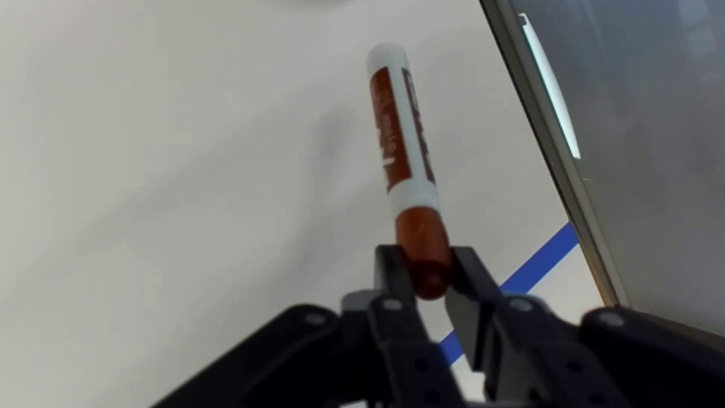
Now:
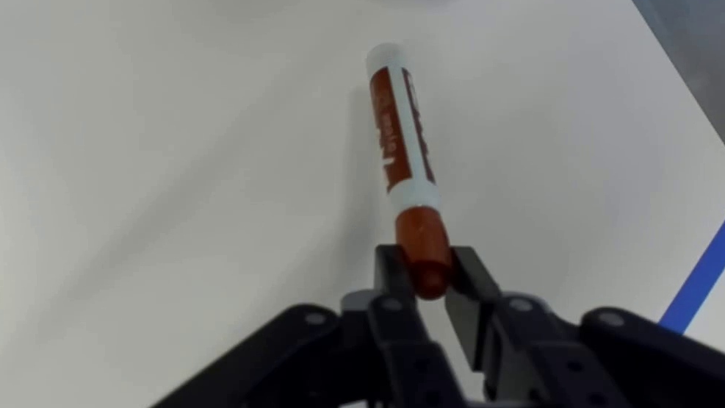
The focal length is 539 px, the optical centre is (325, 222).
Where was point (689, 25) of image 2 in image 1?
[620, 67]
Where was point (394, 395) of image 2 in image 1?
on the gripper
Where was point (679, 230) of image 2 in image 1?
[497, 248]
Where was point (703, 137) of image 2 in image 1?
[535, 173]
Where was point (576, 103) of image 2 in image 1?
[424, 122]
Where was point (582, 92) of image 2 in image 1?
[432, 114]
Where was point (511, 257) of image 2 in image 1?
[337, 243]
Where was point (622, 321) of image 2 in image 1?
on the gripper
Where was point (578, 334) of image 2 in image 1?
on the gripper
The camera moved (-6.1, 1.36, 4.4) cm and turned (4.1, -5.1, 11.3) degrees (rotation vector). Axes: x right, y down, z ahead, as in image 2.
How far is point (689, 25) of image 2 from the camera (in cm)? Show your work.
In image 1: (620, 67)
Lens distortion: small
Corrected for the turn = (620, 67) rotated by (-4.1, 5.1, -11.3) degrees = (644, 40)
Disparity in x = 644 - 689 = -45 px
Pixels from centre = 644 - 325 = 319 px
Depth = (focal length × move right - pixels from centre × move ahead) / disparity = (539 × (-6.1) - 319 × 4.4) / (-45) = (-3287.9 - 1403.6) / (-45) = -4691.5 / (-45) = 104.3 cm
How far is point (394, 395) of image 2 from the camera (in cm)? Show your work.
In image 1: it moves with the camera, so can't triangulate
Depth ≈ 8.9 cm
